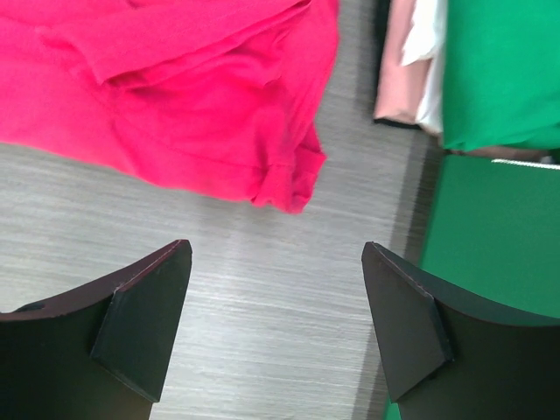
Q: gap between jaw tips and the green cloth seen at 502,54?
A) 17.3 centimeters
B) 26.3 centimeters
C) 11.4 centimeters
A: A
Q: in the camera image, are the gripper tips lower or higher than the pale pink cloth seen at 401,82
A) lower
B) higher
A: A
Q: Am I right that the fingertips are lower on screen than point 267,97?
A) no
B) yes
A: B
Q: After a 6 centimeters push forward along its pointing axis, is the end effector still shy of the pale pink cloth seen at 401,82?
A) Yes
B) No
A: A
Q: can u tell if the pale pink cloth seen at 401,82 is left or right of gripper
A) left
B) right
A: B
